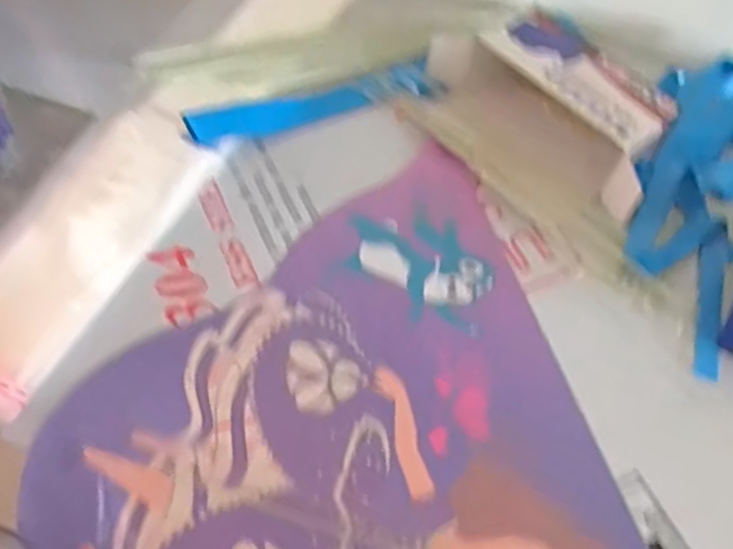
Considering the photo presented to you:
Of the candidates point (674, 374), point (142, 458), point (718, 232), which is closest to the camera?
point (142, 458)

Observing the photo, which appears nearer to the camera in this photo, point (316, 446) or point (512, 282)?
point (316, 446)

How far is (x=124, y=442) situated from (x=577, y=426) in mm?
380

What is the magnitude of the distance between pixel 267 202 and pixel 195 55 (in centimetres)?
20.5

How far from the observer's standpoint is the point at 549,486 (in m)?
0.592

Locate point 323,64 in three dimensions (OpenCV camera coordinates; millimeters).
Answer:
(-50, -243, 818)

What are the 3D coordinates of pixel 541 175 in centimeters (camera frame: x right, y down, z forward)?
(18.7, -10.6, 77.5)

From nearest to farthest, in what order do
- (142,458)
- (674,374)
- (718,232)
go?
(142,458)
(674,374)
(718,232)

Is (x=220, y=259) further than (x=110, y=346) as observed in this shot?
Yes

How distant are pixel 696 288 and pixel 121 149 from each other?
588 millimetres

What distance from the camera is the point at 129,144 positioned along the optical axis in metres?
0.712

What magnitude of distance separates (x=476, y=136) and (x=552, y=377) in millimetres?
288

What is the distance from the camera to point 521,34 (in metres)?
0.780

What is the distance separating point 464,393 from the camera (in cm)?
62.5

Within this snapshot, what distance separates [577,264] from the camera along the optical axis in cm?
71.7

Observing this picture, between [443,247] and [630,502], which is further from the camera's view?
[443,247]

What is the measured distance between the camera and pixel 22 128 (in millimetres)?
1229

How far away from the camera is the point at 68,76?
1.229 meters

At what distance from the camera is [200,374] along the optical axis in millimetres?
607

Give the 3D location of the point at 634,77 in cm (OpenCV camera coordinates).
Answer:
(28.5, -21.0, 77.4)

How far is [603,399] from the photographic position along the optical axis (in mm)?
636

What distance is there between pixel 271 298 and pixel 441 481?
0.732ft

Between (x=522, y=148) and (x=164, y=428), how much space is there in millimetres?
479
